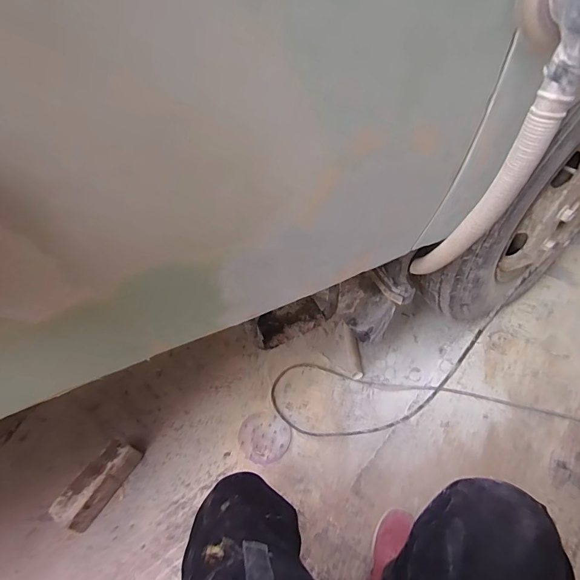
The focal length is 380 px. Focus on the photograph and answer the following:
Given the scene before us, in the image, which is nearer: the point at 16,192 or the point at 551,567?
the point at 16,192

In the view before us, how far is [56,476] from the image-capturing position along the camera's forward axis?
3.556 ft

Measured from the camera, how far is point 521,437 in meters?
0.933

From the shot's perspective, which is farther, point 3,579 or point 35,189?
point 3,579

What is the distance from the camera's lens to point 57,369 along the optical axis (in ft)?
1.537

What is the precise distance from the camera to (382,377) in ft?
3.464

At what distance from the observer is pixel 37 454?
112.5cm

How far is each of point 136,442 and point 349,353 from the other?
670 millimetres

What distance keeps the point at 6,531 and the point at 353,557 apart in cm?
91.3

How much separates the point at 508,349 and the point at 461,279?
16.16 inches

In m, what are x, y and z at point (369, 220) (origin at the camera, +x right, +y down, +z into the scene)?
(0.108, -0.094, 0.509)

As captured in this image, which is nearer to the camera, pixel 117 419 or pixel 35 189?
pixel 35 189

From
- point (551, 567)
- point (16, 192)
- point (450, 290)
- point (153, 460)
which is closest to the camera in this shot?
point (16, 192)

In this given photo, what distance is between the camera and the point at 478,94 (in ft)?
1.360

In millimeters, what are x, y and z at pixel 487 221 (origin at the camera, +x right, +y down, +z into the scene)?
(267, -93, 508)

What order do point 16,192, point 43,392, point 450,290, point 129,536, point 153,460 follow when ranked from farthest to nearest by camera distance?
point 153,460 > point 129,536 > point 450,290 > point 43,392 > point 16,192

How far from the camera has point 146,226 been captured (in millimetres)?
374

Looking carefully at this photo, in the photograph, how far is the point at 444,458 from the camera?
3.016 ft

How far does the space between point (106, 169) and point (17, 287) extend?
0.448 ft

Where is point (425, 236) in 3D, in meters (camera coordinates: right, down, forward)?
(0.219, -0.086, 0.605)

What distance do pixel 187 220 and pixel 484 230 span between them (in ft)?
1.310

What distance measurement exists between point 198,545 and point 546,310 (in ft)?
3.623

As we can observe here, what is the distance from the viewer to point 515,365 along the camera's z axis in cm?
103.4
